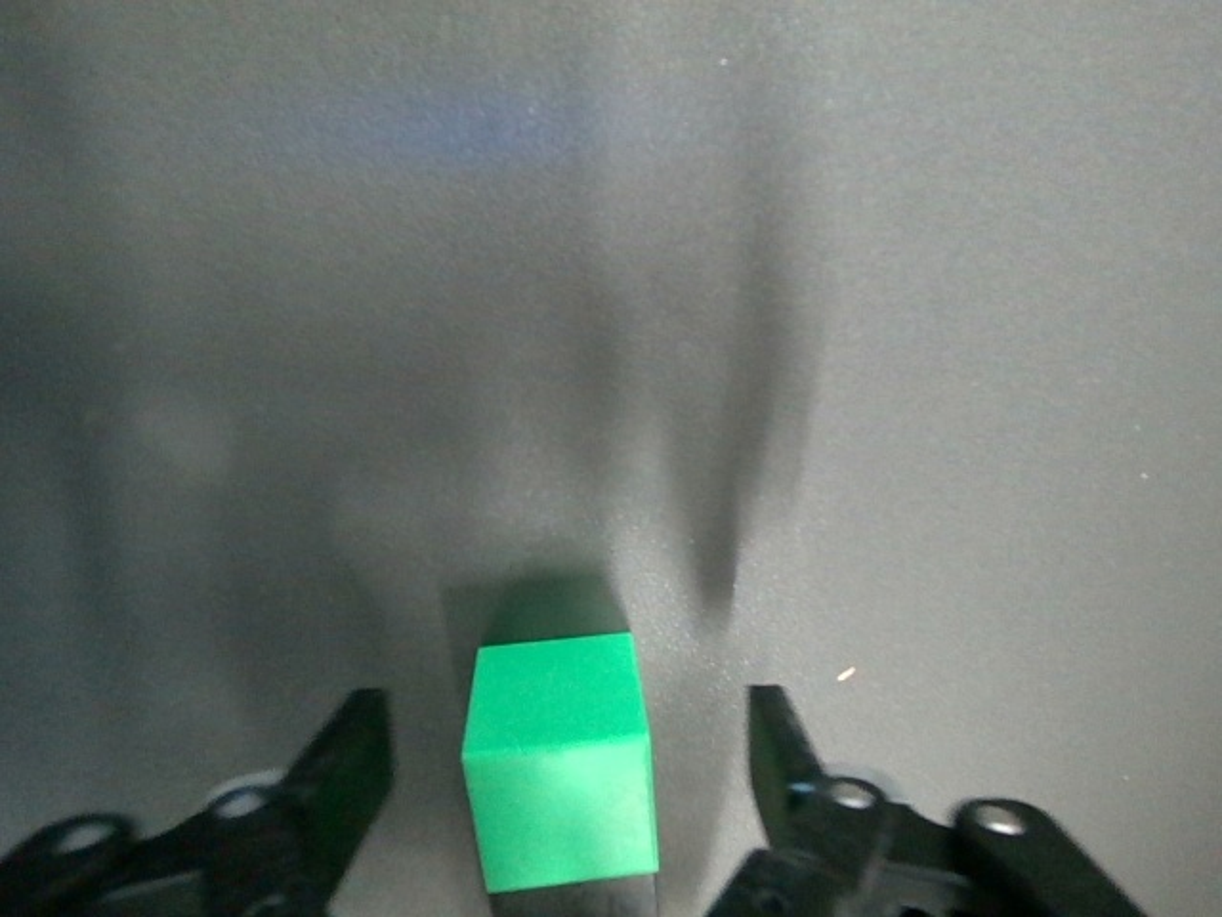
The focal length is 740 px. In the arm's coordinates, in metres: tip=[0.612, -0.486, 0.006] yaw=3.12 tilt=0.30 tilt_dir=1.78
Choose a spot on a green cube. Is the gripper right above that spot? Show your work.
Green cube: at (558, 755)
Where the gripper would land: (570, 746)
Offset right in the image: about -0.001 m
Offset up in the image: about 0.020 m
Image right, in the arm's axes = (cos(yaw), sin(yaw)) = (cos(3.12), sin(3.12)) = (-1.000, 0.022)
Image up, in the arm's axes = (-sin(yaw), cos(yaw)) = (-0.022, -1.000)
Move = offset right * image right + offset up * image up = -0.001 * (-1.000, 0.022) + 0.020 * (-0.022, -1.000) = (0.001, -0.020) m
Target = tip + move = (0.612, -0.486) + (0.001, -0.020) = (0.613, -0.506) m
Length of the move = sqrt(0.001^2 + (-0.020)^2) = 0.02002 m
Lined up (within 0.02 m)? 0.02002 >= 0.02, so no
